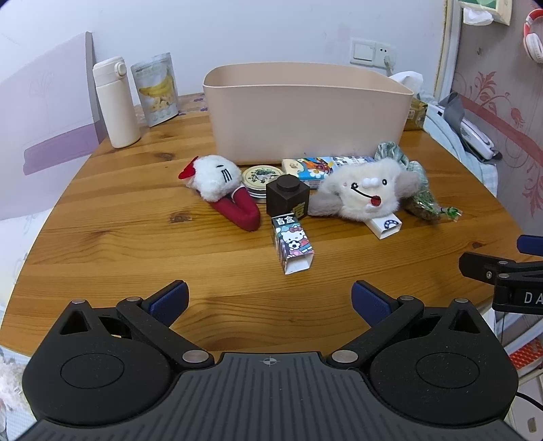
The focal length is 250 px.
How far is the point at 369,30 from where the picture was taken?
588 mm

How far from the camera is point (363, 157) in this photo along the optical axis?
329 millimetres

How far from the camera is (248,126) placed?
0.29 meters

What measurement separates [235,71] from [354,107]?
0.821ft

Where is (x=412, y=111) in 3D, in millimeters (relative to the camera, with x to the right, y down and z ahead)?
(297, -231, 431)

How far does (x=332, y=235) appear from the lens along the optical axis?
0.837ft

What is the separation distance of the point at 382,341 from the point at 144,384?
2.66 inches

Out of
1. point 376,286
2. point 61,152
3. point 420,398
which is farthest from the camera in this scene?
point 61,152

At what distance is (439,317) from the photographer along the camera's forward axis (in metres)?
0.08

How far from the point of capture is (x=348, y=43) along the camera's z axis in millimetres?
619

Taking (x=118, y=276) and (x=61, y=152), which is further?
(x=61, y=152)

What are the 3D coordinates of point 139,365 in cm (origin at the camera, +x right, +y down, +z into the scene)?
(-3.4, 3.7, 5.2)

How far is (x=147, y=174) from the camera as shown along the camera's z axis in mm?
348

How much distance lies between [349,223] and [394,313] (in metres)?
0.19

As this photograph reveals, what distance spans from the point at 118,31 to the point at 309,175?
0.72 meters

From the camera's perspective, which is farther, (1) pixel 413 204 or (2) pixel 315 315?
(1) pixel 413 204

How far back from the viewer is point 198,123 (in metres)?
0.48

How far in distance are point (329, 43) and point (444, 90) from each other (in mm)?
499

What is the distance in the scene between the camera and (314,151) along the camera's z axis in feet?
1.08

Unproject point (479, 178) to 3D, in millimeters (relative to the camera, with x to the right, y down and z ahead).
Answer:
(566, -119, 506)

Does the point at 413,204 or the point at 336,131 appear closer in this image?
the point at 413,204

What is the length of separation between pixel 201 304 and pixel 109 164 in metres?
0.34

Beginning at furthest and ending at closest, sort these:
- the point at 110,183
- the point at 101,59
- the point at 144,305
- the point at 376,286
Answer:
the point at 101,59 → the point at 110,183 → the point at 376,286 → the point at 144,305
